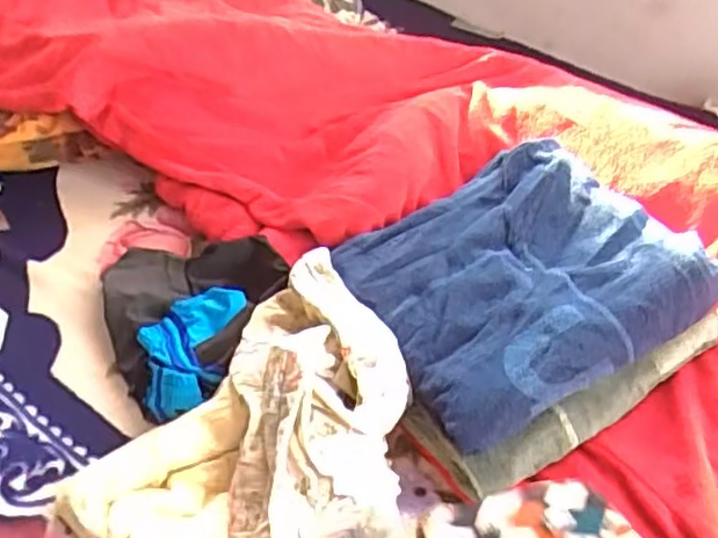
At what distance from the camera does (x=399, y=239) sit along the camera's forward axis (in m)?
0.871

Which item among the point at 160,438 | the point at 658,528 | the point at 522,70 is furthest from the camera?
the point at 522,70

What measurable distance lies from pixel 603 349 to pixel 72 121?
883 mm

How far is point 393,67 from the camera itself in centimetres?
104.4

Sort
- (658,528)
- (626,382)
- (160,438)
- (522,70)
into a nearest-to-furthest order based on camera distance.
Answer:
(658,528) < (626,382) < (160,438) < (522,70)

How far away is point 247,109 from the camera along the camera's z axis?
3.546 feet

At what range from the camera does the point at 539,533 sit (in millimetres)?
539

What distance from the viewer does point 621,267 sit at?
0.756 metres

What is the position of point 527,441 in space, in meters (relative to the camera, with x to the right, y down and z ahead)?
(0.166, 0.170, 0.716)

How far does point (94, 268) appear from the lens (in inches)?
42.90

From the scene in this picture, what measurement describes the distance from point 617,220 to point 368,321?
0.303m

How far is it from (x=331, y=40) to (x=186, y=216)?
33.7 centimetres

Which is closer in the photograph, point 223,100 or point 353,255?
point 353,255

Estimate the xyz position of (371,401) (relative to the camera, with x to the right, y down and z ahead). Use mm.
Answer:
(13, 133, 736)

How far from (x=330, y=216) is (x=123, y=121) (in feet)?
1.228

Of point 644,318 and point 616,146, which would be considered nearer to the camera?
point 644,318

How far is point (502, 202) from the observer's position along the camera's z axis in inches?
33.80

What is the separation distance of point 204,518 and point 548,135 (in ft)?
1.989

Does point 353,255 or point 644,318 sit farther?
point 353,255

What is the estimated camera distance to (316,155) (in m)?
1.061

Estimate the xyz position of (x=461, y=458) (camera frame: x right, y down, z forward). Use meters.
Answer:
(0.103, 0.191, 0.734)

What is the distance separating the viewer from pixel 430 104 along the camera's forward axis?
97.8 cm

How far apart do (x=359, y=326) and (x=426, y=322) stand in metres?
0.074
